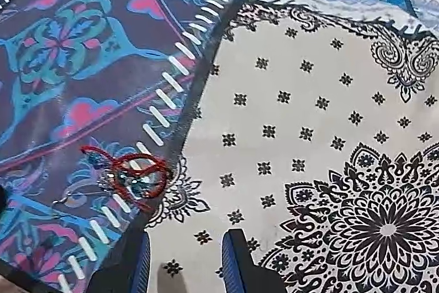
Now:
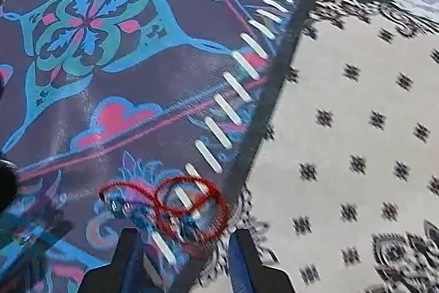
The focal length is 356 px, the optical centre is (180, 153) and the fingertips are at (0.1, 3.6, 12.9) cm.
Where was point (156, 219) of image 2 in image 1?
[115, 184]
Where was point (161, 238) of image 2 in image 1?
[119, 196]
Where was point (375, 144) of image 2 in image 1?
[283, 116]
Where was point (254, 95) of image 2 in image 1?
[185, 87]
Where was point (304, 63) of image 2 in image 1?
[223, 60]
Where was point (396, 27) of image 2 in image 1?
[301, 25]
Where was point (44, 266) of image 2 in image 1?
[32, 226]
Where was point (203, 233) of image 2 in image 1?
[150, 191]
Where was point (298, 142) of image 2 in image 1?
[220, 119]
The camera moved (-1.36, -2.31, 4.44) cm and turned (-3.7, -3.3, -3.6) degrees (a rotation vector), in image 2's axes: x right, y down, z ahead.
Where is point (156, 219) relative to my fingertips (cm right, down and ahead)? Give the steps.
Same point in image 1: (115, 184)
Lens distortion: small
Corrected for the turn = (115, 184) rotated by (3.7, 3.3, 3.6) degrees = (135, 157)
Shift in y = 157 - 219 = -62 px
Pixels from centre = 157 - 153 = 4 px
Depth = (focal length * move down - pixels from centre * move ahead) / shift = (356 * (-2.31) - 4 * 4.44) / (-62) = (-822.36 - 17.76) / (-62) = -840.12 / (-62) = 13.6 cm
Right of the camera = (x - centre x) * depth / focal length = (156 - 180) * 13.6 / 356 = -0.9 cm
Down from the camera = (y - centre y) * depth / focal length = (219 - 153) * 13.6 / 356 = 2.5 cm
Offset = (right, down, depth) - fingertips = (-0.9, 2.5, 13.6) - (0.1, 3.6, 12.9) = (-1.0, -1.1, 0.7) cm
Between the fingers? maybe
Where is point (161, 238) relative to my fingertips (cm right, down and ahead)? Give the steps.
Same point in image 1: (119, 196)
Lens distortion: small
Corrected for the turn = (119, 196) rotated by (3.7, 3.3, 3.6) degrees = (138, 169)
Shift in y = 169 - 238 = -69 px
Pixels from centre = 169 - 153 = 16 px
Depth = (focal length * move down - pixels from centre * move ahead) / shift = (356 * (-2.31) - 16 * 4.44) / (-69) = (-822.36 - 71.04) / (-69) = -893.4 / (-69) = 12.9 cm
Right of the camera = (x - centre x) * depth / focal length = (161 - 180) * 12.9 / 356 = -0.7 cm
Down from the camera = (y - centre y) * depth / focal length = (238 - 153) * 12.9 / 356 = 3.1 cm
Offset = (right, down, depth) - fingertips = (-0.7, 3.1, 12.9) - (0.1, 3.6, 12.9) = (-0.8, -0.5, 0.0) cm
Between the fingers? yes
